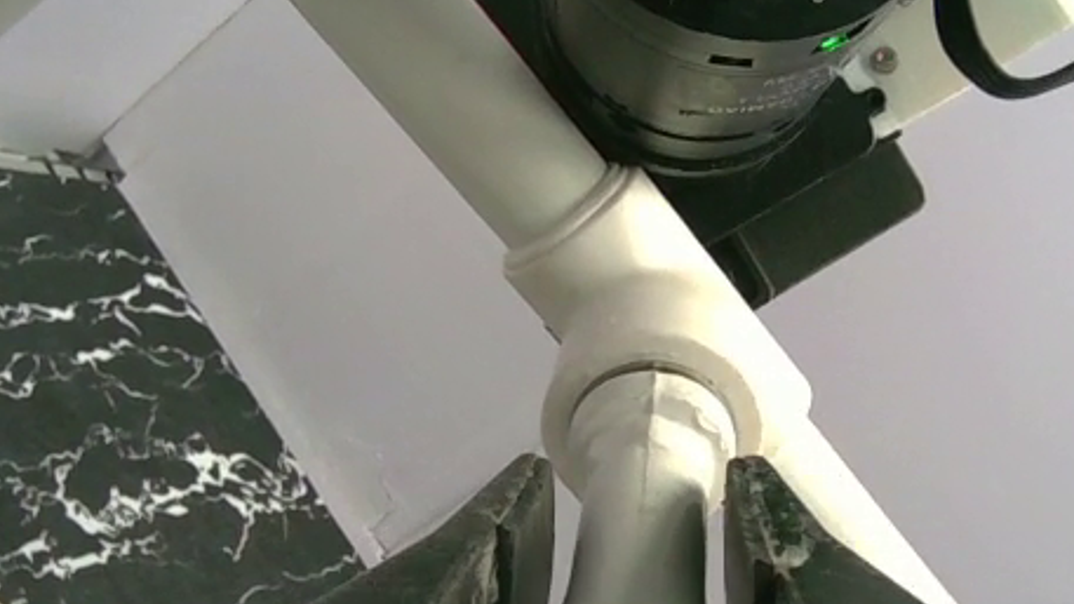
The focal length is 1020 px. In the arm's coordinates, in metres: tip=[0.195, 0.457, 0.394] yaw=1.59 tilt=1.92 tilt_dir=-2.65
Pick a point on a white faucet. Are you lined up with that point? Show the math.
White faucet: at (638, 588)
Going straight down, the gripper lands at: (634, 474)
Offset right in the image ≈ 0.002 m
Offset up in the image ≈ -0.030 m
Image right, in the arm's axes = (cos(yaw), sin(yaw)) = (cos(1.59), sin(1.59)) = (-0.019, 1.000)
Image up, in the arm's axes = (-sin(yaw), cos(yaw)) = (-1.000, -0.019)
Move = offset right × image right + offset up × image up = 0.002 × (-0.019, 1.000) + (-0.030) × (-1.000, -0.019) = (0.030, 0.003) m
New position = tip + move = (0.195, 0.457) + (0.030, 0.003) = (0.225, 0.460) m
Distance to move = √(0.030² + 0.003²) = 0.030 m
Lined up (within 0.02 m)? 0.030 ≥ 0.02, so no
